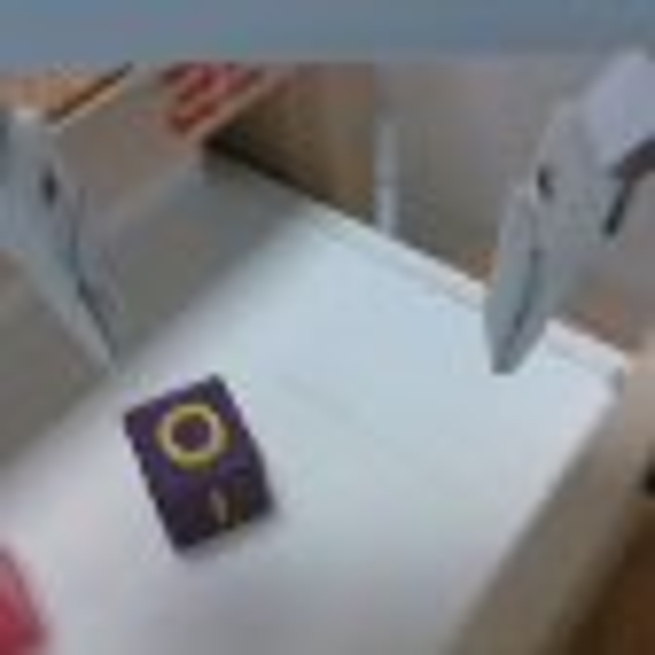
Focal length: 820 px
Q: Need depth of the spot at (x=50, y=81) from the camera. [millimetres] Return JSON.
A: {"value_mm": 281}
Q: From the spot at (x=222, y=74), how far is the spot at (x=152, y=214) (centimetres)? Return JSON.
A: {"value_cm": 10.5}
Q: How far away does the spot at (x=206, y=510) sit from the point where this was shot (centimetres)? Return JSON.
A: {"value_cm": 26.0}
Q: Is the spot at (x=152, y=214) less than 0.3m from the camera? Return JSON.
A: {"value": false}
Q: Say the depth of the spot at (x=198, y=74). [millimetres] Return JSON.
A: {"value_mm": 281}
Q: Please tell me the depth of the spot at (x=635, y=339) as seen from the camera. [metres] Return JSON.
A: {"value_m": 0.481}
